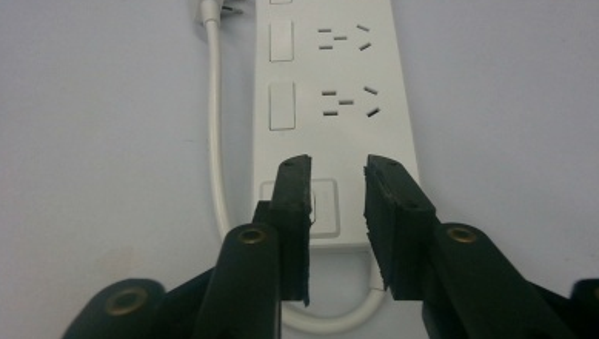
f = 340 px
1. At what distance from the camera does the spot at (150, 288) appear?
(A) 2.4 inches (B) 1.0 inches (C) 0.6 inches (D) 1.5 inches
(A)
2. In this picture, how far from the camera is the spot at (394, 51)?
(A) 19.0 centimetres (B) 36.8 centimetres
(A)
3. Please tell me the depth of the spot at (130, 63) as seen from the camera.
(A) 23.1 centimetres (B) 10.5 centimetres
(A)
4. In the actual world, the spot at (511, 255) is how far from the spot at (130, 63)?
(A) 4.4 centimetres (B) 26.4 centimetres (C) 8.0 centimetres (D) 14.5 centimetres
(B)
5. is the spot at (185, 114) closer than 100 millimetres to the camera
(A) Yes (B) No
(B)
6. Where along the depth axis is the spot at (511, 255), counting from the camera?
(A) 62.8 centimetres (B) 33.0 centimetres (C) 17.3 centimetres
(C)
